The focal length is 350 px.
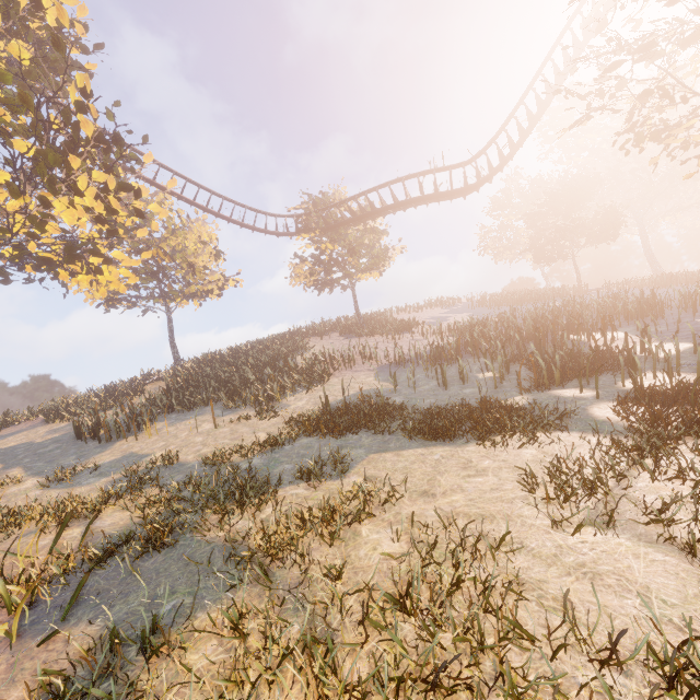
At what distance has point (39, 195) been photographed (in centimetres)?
1102

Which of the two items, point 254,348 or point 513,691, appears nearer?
point 513,691

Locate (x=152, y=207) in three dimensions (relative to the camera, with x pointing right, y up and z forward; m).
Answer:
(-9.55, 6.91, 16.94)

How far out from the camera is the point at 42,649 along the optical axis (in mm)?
3896

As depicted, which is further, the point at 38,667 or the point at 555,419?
the point at 555,419

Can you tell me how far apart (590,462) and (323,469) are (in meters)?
4.86

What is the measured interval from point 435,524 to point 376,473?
2.10 m

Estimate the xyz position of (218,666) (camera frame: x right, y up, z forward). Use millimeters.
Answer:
(-1242, -2984, 3299)

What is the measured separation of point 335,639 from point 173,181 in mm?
19250

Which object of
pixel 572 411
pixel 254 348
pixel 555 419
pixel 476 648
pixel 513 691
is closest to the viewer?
pixel 513 691

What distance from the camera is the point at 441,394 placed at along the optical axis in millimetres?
11422

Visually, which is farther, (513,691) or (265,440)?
(265,440)

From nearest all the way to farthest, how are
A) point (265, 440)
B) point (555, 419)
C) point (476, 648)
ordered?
1. point (476, 648)
2. point (555, 419)
3. point (265, 440)

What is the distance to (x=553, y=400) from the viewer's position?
891cm

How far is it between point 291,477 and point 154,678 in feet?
13.8

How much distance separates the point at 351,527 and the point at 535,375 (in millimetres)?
7513

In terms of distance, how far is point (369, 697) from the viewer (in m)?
2.78

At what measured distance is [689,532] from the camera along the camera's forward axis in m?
3.83

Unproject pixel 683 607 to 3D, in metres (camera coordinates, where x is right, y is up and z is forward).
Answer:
(2.89, -2.24, 3.04)

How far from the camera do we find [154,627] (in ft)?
12.5

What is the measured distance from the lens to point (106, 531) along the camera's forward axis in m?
6.50

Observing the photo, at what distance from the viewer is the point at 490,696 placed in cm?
263

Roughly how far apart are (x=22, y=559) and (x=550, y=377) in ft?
40.5
